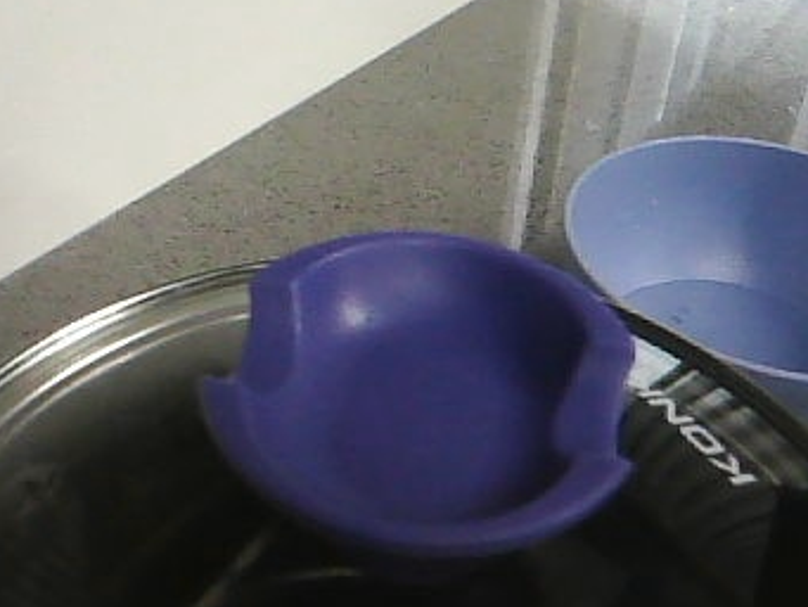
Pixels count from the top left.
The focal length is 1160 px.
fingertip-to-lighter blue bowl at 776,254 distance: 39.2 centimeters
